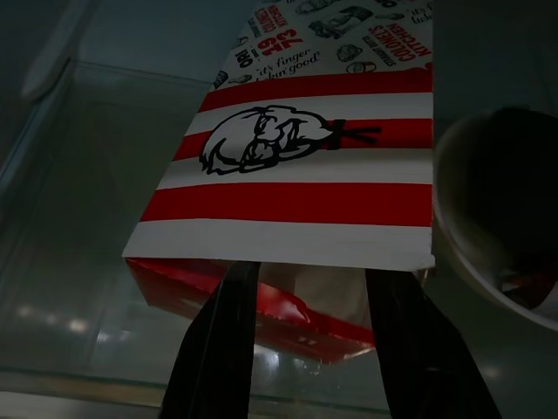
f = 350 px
How far is the box seen at (296, 165) from me, looking through this camera? Use cm. Number only. 11.9
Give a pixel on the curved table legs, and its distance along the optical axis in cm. Curved table legs not found.
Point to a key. No key in view.
